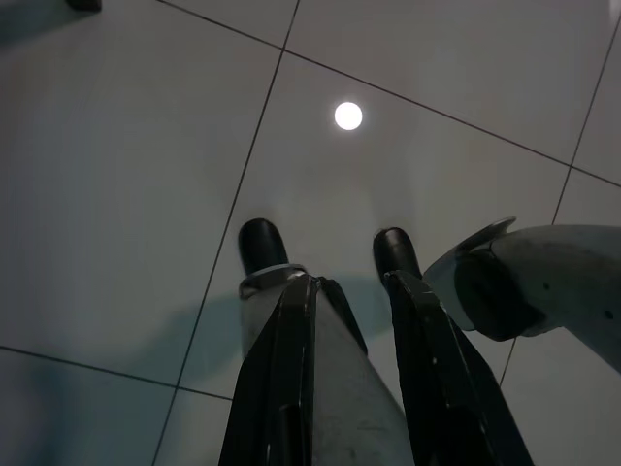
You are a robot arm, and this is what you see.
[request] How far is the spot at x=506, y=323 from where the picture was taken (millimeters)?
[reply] 302 mm.
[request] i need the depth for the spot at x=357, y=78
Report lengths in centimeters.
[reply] 63.8 cm.
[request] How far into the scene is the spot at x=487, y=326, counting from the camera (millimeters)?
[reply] 320 mm.
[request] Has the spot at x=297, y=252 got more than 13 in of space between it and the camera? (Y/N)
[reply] Y.
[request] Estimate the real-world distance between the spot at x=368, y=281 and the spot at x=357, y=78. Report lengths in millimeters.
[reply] 328 mm.
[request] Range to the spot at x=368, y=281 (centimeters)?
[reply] 64.2 cm.
